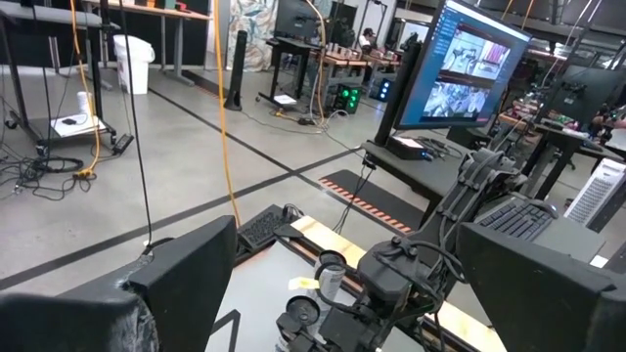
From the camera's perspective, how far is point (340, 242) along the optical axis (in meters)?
0.891

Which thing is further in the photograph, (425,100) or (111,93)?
(111,93)

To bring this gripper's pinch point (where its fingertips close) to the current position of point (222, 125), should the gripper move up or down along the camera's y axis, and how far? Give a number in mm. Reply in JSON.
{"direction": "up", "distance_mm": 235}

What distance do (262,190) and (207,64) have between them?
3532mm

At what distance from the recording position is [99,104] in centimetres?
262.1

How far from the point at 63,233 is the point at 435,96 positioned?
2047 mm

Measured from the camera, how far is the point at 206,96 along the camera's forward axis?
443.6 centimetres

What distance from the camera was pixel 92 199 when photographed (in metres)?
2.062

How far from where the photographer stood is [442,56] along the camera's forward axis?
1.030m

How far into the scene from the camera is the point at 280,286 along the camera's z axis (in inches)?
27.53

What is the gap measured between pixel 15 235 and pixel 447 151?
7.373ft

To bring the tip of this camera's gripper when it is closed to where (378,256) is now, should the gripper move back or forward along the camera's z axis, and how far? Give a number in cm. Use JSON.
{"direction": "forward", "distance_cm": 25.3}

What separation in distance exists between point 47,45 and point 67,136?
169.2 cm

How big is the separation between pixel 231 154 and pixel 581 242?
2690 mm

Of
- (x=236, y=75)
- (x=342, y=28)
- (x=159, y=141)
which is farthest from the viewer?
(x=342, y=28)

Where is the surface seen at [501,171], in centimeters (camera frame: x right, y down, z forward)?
(28.6, -1.1, 48.5)

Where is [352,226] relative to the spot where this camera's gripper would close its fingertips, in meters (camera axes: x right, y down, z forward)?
(0.282, 0.354, 2.391)

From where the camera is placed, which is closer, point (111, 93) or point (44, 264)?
point (44, 264)

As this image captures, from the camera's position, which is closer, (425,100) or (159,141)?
(425,100)

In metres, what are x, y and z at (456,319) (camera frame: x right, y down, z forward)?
(0.331, 0.330, 0.740)

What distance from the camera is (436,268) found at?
42.3 centimetres

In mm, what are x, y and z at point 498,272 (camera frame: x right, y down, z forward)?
(49, 25, 84)

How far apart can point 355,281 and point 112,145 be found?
2662mm

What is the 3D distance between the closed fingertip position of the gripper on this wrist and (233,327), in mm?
387

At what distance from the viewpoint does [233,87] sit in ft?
13.294

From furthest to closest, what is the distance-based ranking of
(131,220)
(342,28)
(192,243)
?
(342,28) → (131,220) → (192,243)

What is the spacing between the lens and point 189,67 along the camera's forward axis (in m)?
5.066
